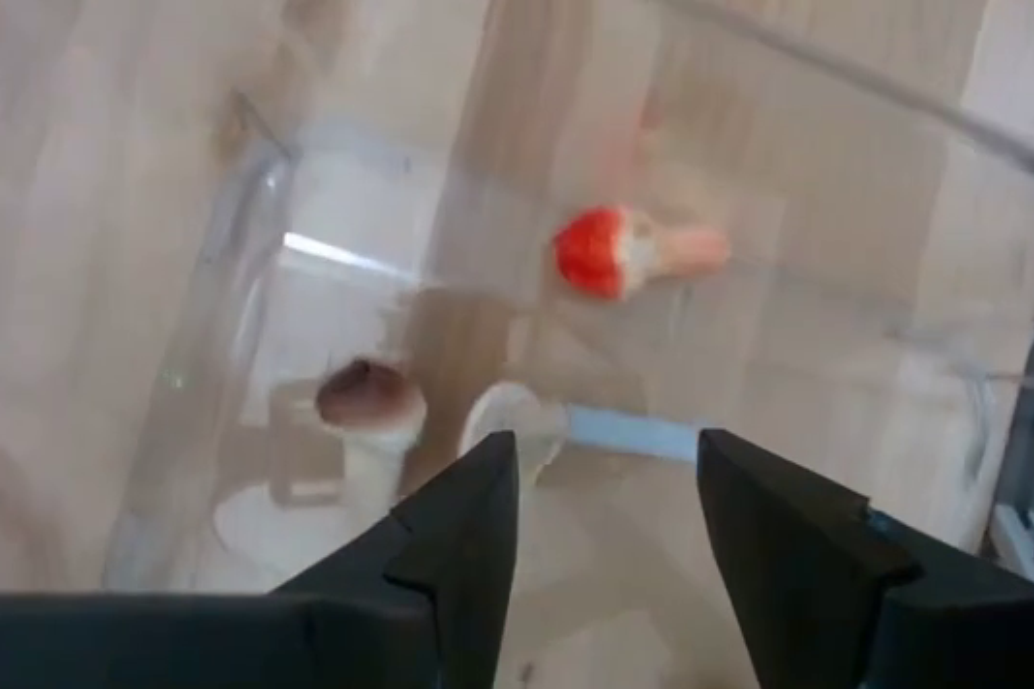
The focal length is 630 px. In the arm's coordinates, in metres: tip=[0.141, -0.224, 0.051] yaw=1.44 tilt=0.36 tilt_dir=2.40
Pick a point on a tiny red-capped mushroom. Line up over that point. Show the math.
Tiny red-capped mushroom: at (614, 250)
Going straight down, the gripper lands at: (535, 414)
Error right in the picture ≈ 0.015 m
Error up in the picture ≈ 0.041 m
Picture right, in the arm's axes = (cos(yaw), sin(yaw)) = (cos(1.44), sin(1.44)) = (0.130, 0.991)
Picture up, in the arm's axes = (-sin(yaw), cos(yaw)) = (-0.991, 0.130)
Move = error right × picture right + error up × picture up = 0.015 × (0.130, 0.991) + 0.041 × (-0.991, 0.130) = (-0.039, 0.020) m
Goal = tip + move = (0.141, -0.224) + (-0.039, 0.020) = (0.102, -0.204) m
Distance to move = √((-0.039)² + 0.020²) = 0.044 m
Lined up to begin with (within 0.02 m)? 0.044 ≥ 0.02, so no
